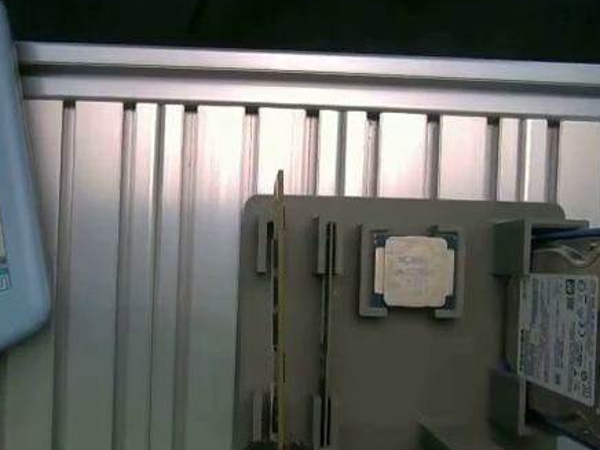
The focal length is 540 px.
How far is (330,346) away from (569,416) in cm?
13.6

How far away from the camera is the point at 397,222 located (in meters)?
0.35

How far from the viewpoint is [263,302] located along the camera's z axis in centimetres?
34.5

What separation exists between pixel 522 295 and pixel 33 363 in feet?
1.01

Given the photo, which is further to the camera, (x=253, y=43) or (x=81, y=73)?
(x=253, y=43)

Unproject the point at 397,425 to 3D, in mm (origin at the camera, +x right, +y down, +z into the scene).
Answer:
(62, 129, 344)

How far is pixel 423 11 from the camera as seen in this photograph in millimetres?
1231

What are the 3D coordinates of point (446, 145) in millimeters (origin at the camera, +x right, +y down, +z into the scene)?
(95, -51, 370)

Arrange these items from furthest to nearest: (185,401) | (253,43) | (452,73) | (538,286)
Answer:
1. (253,43)
2. (452,73)
3. (185,401)
4. (538,286)

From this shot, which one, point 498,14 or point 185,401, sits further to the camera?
point 498,14

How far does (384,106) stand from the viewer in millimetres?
369

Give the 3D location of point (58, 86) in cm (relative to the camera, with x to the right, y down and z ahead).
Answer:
(-15.8, -9.1, 35.0)

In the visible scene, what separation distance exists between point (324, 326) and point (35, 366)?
189 millimetres

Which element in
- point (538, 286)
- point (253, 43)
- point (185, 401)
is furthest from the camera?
point (253, 43)

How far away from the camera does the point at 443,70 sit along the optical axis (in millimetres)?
374

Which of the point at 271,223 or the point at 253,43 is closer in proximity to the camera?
the point at 271,223

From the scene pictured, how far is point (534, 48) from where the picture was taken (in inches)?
49.40

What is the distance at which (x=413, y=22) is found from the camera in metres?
1.23

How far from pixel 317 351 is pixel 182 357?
0.09m

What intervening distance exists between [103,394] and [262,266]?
0.436 feet

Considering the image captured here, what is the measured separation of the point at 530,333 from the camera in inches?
12.59

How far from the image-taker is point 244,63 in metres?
0.36

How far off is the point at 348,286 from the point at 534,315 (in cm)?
10.8
